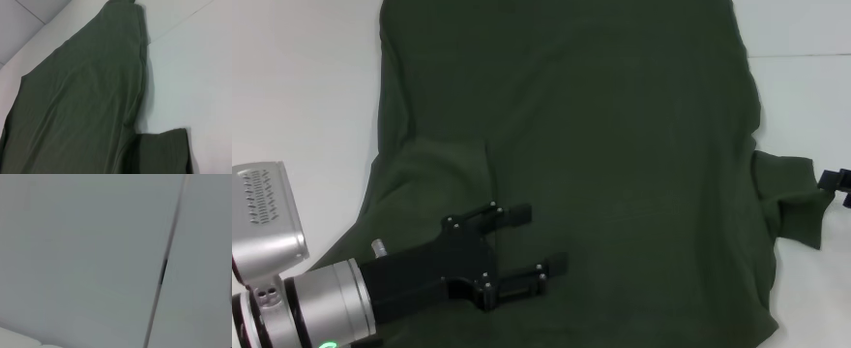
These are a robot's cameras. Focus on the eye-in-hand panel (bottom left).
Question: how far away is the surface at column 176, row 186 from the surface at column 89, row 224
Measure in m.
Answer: 0.169 m.

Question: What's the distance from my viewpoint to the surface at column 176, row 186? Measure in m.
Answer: 0.810 m.

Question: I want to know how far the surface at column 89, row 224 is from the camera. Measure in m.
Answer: 0.860 m.

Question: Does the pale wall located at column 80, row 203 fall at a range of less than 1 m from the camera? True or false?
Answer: True.

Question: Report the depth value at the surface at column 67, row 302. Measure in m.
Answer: 0.873 m.

